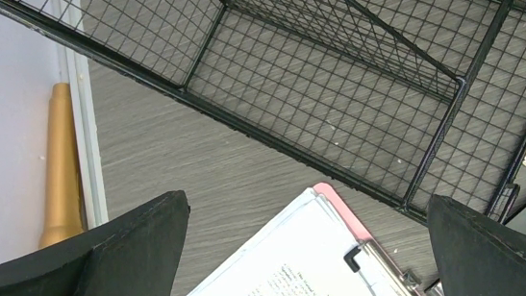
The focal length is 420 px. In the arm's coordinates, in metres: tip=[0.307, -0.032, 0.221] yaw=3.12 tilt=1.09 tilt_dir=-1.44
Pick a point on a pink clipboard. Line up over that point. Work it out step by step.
Pink clipboard: at (323, 188)
Going straight down, the gripper lands at: (377, 219)
Error right in the image ~ -0.046 m
Error up in the image ~ 0.026 m
Image right, in the arm's axes = (cos(yaw), sin(yaw)) = (cos(3.12), sin(3.12)) = (-1.000, 0.022)
Image up, in the arm's axes = (-sin(yaw), cos(yaw)) = (-0.022, -1.000)
Move = error right * image right + error up * image up = -0.046 * (-1.000, 0.022) + 0.026 * (-0.022, -1.000) = (0.045, -0.027) m
Target = tip + move = (0.307, -0.032) + (0.045, -0.027) = (0.352, -0.059) m
Distance to move = sqrt(0.045**2 + (-0.027)**2) = 0.052 m
Lined up before moving (within 0.02 m)? 0.052 >= 0.02, so no
